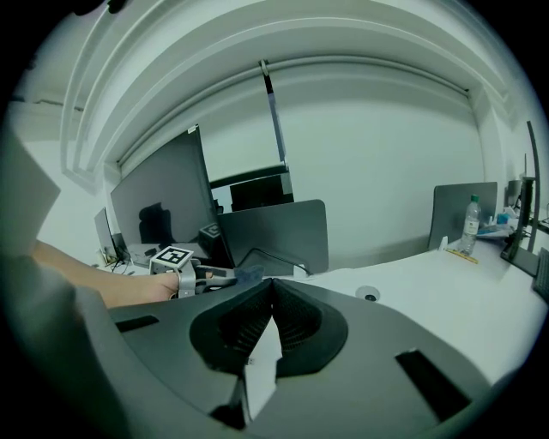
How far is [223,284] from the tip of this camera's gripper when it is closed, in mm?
156

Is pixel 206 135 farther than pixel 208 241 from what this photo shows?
Yes

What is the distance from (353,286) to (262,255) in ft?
0.980

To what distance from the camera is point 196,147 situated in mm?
223

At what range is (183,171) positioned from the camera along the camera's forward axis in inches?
9.67

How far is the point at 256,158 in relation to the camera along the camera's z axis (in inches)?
24.34

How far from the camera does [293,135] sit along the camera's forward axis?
1.832 feet

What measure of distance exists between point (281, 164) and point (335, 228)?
417 mm

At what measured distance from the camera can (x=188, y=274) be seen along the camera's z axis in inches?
7.18

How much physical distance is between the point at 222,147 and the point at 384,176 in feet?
2.817

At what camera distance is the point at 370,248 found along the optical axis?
0.596 m

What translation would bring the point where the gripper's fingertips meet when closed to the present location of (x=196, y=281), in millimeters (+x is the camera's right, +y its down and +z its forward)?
(-128, 59, 86)

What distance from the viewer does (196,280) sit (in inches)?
7.70

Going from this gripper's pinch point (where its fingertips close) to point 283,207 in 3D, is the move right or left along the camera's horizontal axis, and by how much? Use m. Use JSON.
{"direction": "right", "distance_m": 0.035}

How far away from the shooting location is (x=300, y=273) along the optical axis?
39.4cm

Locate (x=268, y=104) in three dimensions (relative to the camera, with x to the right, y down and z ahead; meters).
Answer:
(-0.028, -0.586, 0.541)

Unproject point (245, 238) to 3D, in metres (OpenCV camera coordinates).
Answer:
(-0.089, 0.067, 0.405)

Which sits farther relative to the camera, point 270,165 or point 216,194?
point 216,194

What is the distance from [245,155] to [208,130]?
1.012 ft

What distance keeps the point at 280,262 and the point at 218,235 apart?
0.222m

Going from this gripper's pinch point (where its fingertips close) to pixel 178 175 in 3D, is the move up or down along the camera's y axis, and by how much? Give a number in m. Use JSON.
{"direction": "up", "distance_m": 0.151}

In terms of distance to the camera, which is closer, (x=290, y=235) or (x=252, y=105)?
(x=290, y=235)

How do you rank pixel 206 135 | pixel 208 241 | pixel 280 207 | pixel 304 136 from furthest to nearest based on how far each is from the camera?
pixel 206 135 > pixel 304 136 > pixel 280 207 > pixel 208 241

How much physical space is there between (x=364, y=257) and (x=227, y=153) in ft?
3.107

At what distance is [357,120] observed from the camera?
1.554 feet

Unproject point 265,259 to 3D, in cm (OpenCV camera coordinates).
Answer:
(-2.6, 13.7, 41.2)

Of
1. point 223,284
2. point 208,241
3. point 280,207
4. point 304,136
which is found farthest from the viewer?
point 304,136
